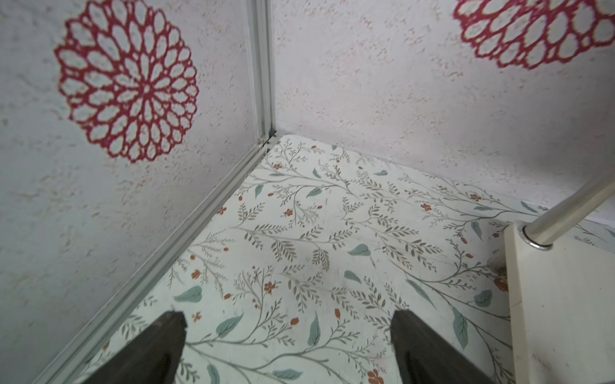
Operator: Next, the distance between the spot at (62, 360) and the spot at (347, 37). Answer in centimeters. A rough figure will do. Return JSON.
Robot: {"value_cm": 55}
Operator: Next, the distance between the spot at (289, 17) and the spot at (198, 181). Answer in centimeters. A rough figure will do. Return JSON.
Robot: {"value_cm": 31}
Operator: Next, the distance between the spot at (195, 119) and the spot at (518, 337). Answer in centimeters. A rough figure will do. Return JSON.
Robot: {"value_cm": 44}
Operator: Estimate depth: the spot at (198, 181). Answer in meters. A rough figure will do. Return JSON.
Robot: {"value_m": 0.39}
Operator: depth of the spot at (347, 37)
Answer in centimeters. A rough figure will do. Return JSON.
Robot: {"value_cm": 38}
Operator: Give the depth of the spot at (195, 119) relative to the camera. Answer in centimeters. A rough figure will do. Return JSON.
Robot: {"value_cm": 35}
